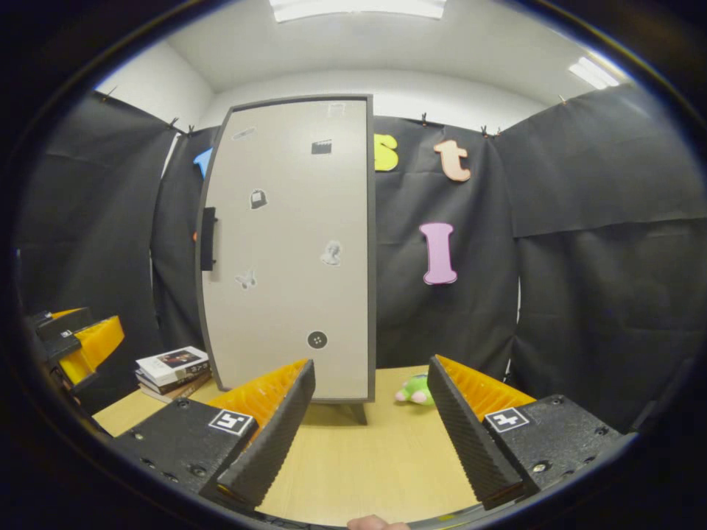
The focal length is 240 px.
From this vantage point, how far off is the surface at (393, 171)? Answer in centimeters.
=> 110.9 cm.
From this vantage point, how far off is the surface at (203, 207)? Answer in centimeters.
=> 42.9 cm.
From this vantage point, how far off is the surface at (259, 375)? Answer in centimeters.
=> 45.1 cm.
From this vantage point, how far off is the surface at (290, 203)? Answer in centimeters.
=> 45.0 cm.
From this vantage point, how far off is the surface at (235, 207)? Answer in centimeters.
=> 44.7 cm.
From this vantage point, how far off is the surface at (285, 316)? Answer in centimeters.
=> 45.1 cm.
